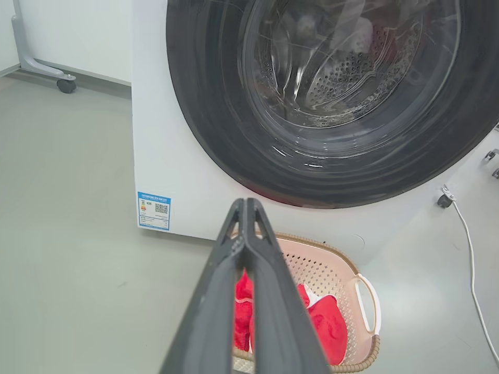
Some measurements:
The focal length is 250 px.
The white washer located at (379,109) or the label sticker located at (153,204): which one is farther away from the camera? The label sticker.
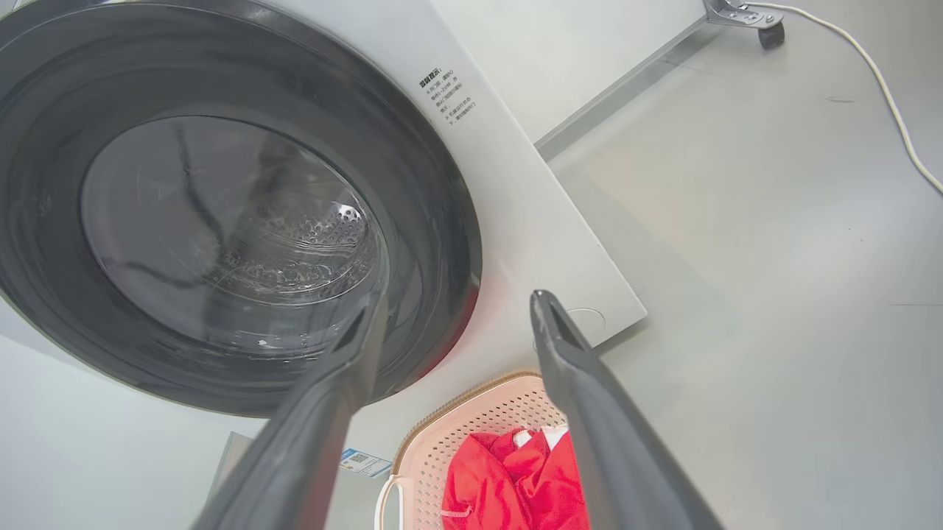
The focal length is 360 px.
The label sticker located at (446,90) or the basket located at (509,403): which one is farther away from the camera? The basket.
